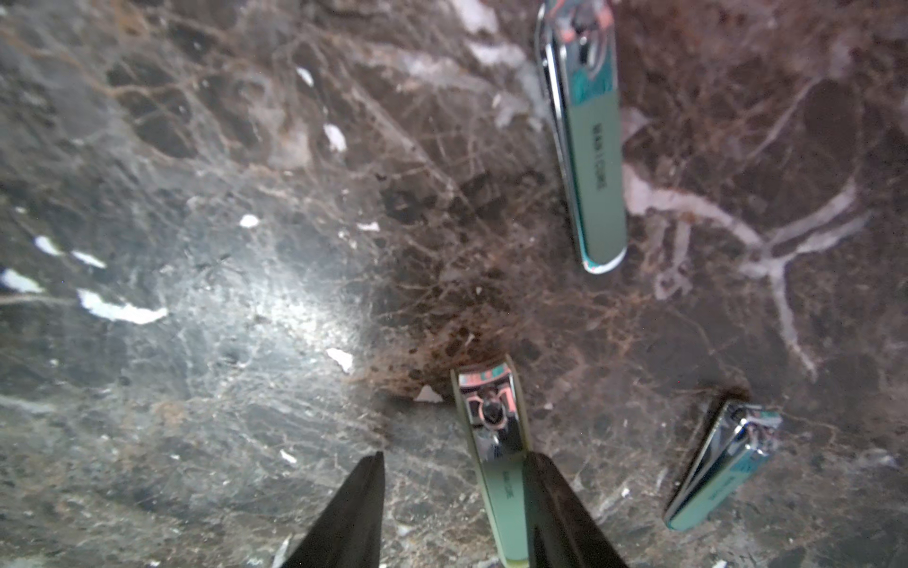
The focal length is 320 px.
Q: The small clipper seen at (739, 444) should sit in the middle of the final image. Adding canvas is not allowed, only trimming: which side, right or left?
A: left
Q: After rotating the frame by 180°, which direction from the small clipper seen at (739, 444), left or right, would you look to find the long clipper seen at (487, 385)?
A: right
